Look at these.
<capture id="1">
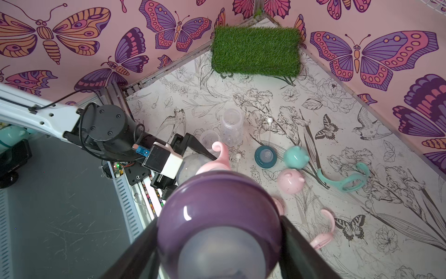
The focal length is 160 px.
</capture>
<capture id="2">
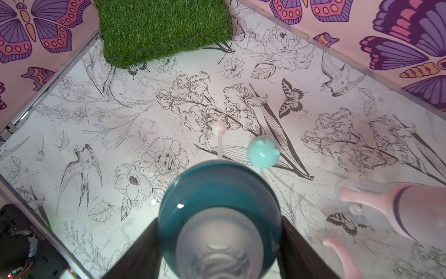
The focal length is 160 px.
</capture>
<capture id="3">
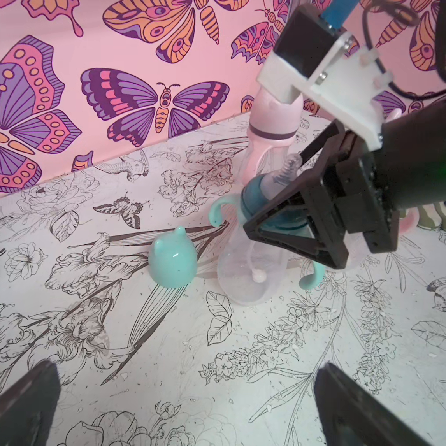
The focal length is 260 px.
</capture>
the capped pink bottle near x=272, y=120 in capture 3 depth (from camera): 13 inches
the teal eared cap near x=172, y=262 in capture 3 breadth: 3 inches
